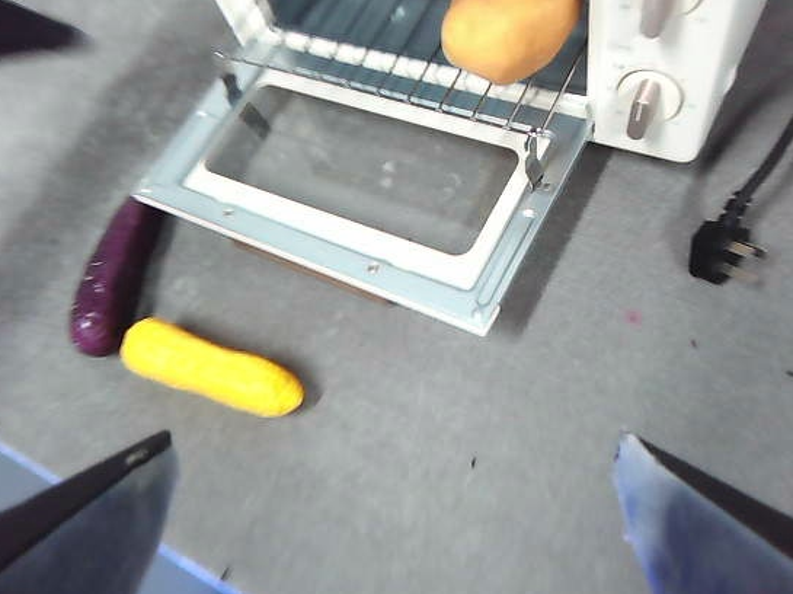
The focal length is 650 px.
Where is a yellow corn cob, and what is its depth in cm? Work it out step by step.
Position in the image: (163, 353)
Edge pixels: (124, 338), (302, 401)
Size in pixels = √((302 - 124)² + (401 - 338)²) = 189 px
True size ≈ 13.1 cm
Depth = focal length × true size / size in pixels = 650 × 13.1 / 189 = 45.1 cm
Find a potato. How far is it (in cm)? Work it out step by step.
Position in the image: (509, 24)
Edge pixels: (443, 29), (571, 29)
Size in pixels = 571 - 443 = 128 px
True size ≈ 7.0 cm
Depth = focal length × true size / size in pixels = 650 × 7.0 / 128 = 35.5 cm
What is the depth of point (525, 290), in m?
0.435
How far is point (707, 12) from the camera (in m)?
0.313
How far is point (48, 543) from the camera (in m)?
0.088
